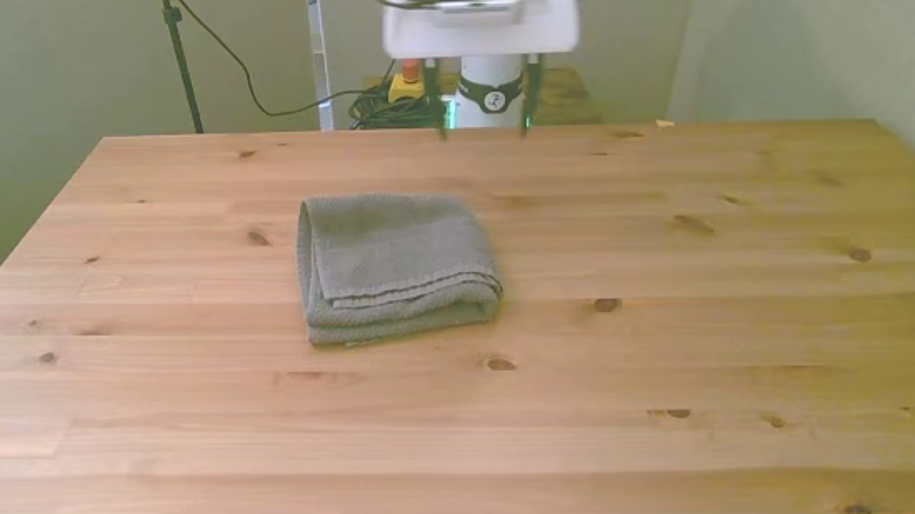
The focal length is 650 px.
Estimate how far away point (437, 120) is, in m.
0.74
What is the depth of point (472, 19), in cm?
68.0
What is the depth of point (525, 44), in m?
0.68
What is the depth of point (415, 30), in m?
0.69
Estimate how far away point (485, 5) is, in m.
0.68
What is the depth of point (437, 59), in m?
0.71
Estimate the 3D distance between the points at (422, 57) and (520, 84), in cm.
11.1
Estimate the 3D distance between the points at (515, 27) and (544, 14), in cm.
3.1
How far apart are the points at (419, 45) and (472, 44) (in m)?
0.06
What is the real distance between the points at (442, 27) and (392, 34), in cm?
5.4
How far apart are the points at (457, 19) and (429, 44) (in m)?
0.04
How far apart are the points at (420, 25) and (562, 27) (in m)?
0.15
